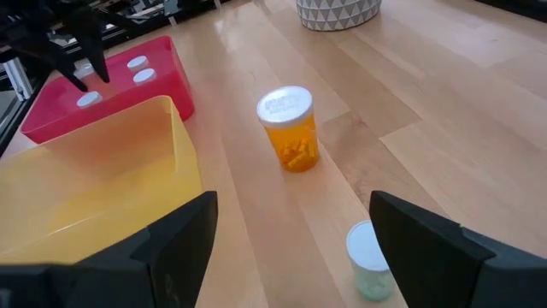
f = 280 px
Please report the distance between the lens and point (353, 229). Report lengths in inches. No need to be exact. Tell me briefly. The depth of point (353, 229) is 5 inches.
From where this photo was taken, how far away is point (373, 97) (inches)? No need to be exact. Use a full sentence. The distance between the camera and point (373, 97) comes out to 12 inches.
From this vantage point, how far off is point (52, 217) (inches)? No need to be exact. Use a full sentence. The estimated depth of point (52, 217) from the camera is 11 inches.
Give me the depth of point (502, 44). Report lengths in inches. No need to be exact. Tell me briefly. Point (502, 44) sits 12 inches from the camera.
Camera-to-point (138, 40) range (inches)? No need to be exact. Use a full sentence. The estimated depth of point (138, 40) from the camera is 24 inches.
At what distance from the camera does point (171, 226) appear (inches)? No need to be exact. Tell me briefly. The distance from the camera to point (171, 226) is 3 inches.
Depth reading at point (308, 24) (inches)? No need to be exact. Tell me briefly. In camera coordinates, point (308, 24) has a depth of 17 inches.
